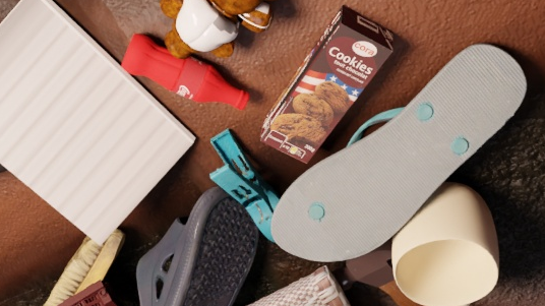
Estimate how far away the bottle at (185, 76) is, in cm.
85.1
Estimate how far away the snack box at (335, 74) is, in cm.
84.0
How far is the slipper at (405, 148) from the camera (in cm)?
86.4
